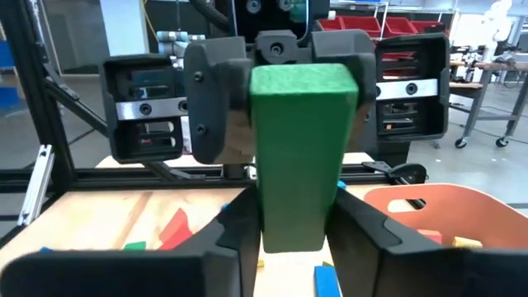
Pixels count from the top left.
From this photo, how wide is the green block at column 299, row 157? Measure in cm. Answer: 2.4 cm.
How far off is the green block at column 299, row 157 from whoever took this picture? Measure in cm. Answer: 7.5 cm.
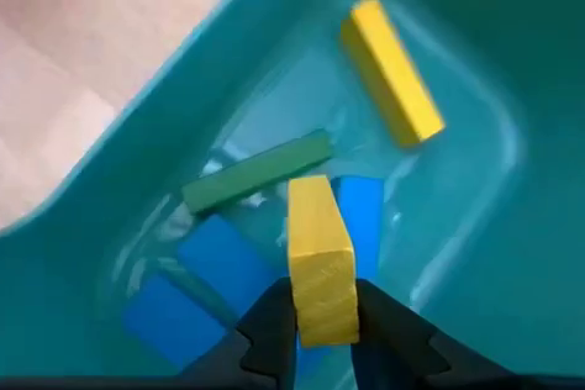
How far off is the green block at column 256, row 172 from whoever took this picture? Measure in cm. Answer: 19.4 cm.
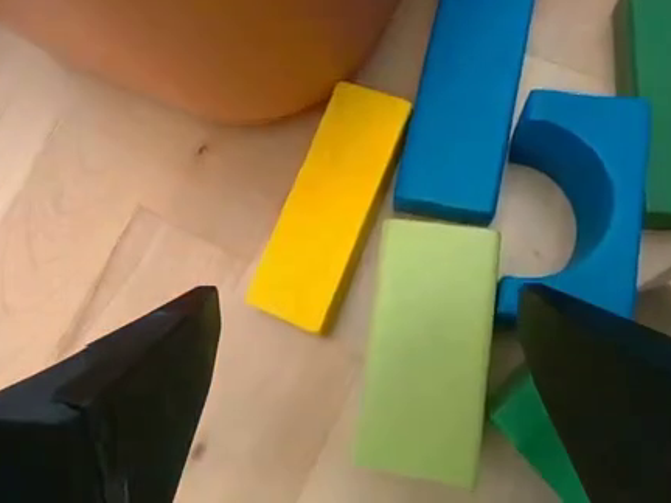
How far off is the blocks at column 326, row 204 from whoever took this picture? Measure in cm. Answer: 15.0 cm.
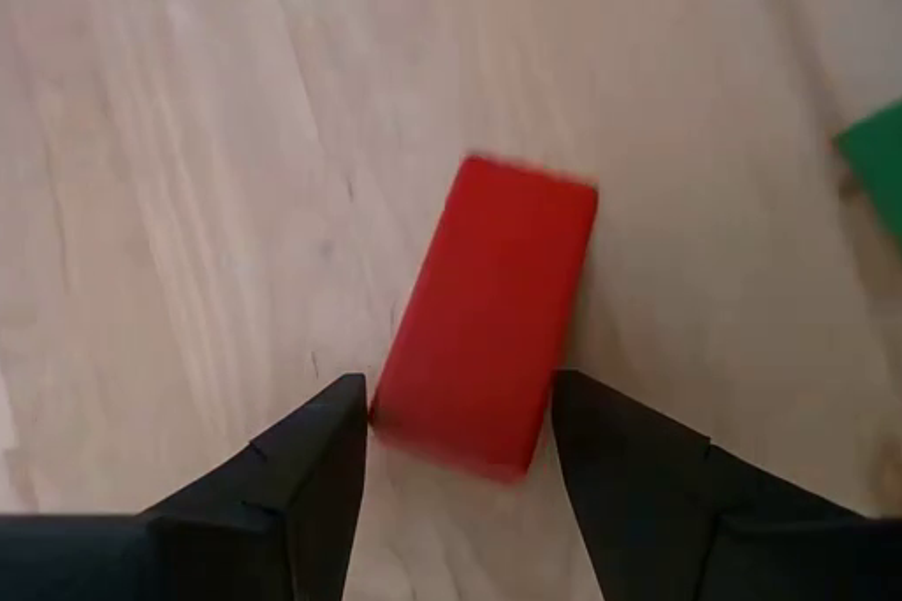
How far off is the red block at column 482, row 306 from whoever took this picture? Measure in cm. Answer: 10.3 cm.
